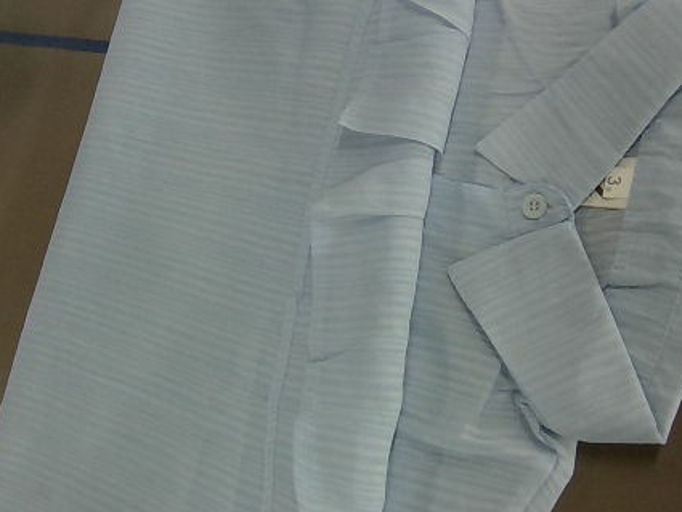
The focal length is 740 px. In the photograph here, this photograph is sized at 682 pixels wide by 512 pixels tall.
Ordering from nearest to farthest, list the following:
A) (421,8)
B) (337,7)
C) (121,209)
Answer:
(421,8), (337,7), (121,209)

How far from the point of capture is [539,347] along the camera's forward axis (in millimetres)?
341

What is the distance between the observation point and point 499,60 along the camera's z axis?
0.388 metres

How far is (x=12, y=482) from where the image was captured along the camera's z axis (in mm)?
449

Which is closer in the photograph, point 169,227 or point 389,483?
point 389,483

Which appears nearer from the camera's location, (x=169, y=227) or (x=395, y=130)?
(x=395, y=130)

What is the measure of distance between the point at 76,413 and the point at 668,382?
12.81 inches

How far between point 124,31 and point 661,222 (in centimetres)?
37.5

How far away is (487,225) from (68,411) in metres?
0.272

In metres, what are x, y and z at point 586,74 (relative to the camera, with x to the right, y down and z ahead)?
(0.119, -0.088, 0.364)

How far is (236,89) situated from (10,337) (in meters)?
0.226

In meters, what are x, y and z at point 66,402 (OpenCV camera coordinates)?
(-0.167, 0.089, 0.447)

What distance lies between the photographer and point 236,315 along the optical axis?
41.8 cm

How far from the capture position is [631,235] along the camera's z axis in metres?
0.338

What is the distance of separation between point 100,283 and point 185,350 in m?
0.084

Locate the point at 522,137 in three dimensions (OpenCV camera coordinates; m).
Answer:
(0.090, -0.059, 0.372)

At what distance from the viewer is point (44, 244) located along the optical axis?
503 mm

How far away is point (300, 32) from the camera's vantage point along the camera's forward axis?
1.478 feet

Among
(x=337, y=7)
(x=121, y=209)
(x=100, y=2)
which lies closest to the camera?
(x=337, y=7)

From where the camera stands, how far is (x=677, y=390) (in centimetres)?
31.3

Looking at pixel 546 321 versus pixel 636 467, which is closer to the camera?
pixel 636 467

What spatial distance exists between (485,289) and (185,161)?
212mm

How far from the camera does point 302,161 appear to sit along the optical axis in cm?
42.6
